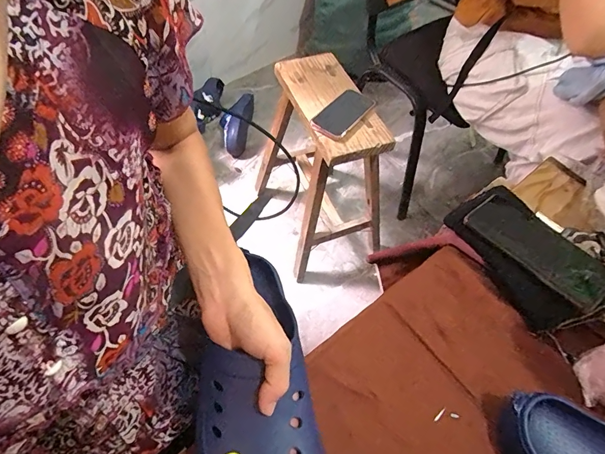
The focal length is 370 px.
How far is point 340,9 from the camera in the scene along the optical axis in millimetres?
1598

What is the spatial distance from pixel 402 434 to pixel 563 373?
0.665 ft

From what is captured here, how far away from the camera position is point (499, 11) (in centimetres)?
92.5

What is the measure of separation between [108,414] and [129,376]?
4.0 centimetres

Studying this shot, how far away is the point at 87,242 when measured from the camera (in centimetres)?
21.9

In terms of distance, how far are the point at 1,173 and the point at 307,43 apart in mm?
1960

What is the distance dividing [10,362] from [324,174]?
724 mm

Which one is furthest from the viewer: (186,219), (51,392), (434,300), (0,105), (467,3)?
(467,3)

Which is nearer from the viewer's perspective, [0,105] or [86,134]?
[0,105]

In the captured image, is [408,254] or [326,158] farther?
[326,158]

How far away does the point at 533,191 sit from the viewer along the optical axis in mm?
586

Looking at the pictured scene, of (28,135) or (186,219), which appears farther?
(186,219)

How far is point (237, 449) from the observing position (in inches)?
12.12

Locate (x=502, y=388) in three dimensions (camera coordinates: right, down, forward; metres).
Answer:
(0.217, 0.175, 0.412)

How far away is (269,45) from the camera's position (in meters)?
1.85

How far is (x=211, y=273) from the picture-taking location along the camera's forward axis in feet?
1.08

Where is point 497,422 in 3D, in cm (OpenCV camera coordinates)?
(20.2, 20.3, 39.5)

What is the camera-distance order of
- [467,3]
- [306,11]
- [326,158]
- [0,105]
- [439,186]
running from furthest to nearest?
[306,11], [439,186], [467,3], [326,158], [0,105]

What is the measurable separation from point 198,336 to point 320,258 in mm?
823

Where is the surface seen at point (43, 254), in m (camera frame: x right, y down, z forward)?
(-0.151, 0.016, 0.210)

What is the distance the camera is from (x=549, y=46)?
875 millimetres

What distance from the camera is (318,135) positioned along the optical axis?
32.68 inches

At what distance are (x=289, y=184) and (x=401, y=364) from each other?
106.8 cm
